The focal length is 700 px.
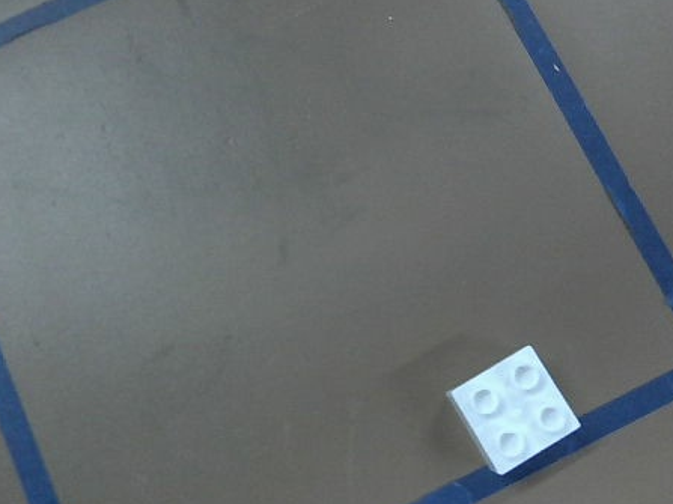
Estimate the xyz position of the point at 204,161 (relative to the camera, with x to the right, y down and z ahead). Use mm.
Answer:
(-51, -35, 274)

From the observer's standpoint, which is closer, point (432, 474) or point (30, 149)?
point (432, 474)

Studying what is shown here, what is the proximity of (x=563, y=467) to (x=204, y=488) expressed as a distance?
12.8cm

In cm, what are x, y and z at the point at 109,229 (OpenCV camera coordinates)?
(-8.6, -0.8, 27.1)

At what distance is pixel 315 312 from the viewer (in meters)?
0.26

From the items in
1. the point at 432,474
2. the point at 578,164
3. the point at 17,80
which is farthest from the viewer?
the point at 17,80

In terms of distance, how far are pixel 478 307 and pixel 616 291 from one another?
0.05 m

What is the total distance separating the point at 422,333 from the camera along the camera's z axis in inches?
10.03

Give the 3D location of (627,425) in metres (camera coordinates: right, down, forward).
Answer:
(0.104, 0.062, 0.242)

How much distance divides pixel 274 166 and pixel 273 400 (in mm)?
89

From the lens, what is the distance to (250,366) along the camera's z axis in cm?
25.7

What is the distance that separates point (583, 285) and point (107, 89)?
7.81 inches

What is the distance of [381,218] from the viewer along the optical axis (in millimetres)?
265

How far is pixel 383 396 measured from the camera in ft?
0.82

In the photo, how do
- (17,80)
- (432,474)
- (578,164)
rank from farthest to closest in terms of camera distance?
(17,80)
(578,164)
(432,474)

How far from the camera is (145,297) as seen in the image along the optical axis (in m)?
0.27

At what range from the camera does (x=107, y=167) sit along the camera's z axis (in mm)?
277

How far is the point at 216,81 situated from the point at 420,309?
12.0cm

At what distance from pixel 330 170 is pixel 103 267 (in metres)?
0.09

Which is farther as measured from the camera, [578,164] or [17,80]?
[17,80]

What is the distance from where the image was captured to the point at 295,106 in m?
0.28

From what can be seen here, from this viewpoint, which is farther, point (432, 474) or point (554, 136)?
point (554, 136)

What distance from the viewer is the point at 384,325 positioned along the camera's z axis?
0.26 metres
